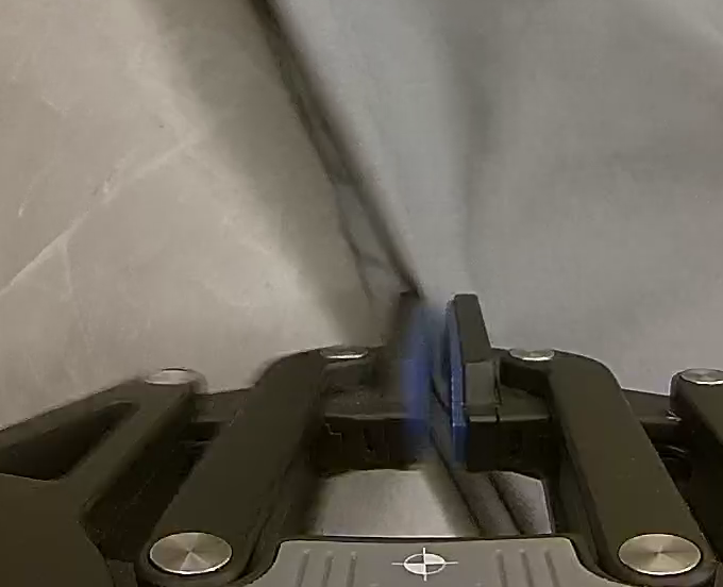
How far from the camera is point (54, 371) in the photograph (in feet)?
0.507

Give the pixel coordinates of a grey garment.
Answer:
(629, 68)

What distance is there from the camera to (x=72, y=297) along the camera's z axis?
6.47 inches

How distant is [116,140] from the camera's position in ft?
0.616

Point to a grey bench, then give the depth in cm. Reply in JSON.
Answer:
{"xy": [24, 68], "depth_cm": 18.6}

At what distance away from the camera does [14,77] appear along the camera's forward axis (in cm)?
18.4

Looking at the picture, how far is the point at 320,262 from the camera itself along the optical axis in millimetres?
190

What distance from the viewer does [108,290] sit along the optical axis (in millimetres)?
168

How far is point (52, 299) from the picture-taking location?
162 millimetres

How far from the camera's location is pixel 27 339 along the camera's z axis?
15.5 centimetres
